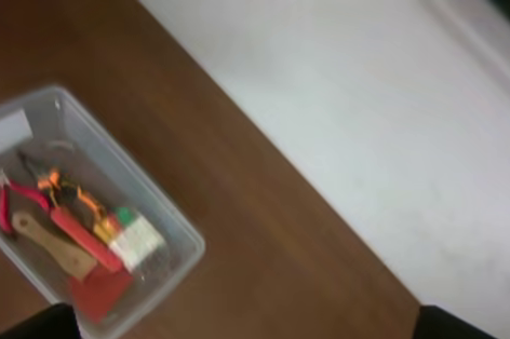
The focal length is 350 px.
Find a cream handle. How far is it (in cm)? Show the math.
Location: (76, 260)
Opposite edges: (12, 219), (90, 271)
Size in pixels = sqrt((90 - 12)^2 + (271 - 219)^2) = 94 px
Physical size: about 13.1 cm
Depth = focal length * physical size / size in pixels = 350 * 13.1 / 94 = 48.8 cm
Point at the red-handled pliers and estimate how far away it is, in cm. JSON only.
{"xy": [9, 185], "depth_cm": 50.8}
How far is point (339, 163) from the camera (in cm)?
63.6
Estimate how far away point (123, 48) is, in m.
0.68
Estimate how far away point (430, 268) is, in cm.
63.9
